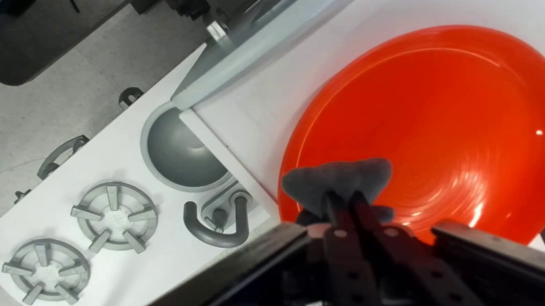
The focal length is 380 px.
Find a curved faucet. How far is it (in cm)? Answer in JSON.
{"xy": [217, 234], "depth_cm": 51.2}
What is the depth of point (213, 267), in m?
0.105
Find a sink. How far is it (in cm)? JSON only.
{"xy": [184, 144], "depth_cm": 64.7}
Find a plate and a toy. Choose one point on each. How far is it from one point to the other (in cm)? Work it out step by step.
Plate: pixel (430, 106), depth ≈ 22.9 cm
Toy: pixel (335, 178), depth ≈ 17.3 cm
Gap in the image plane ≈ 7.9 cm
Depth gap = 22.9 − 17.3 = 5.6 cm
Distance = √(gap in the image plane² + depth gap²) = √(7.9² + 5.6²) = 9.7 cm
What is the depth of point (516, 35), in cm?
21.6
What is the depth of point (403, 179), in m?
0.249
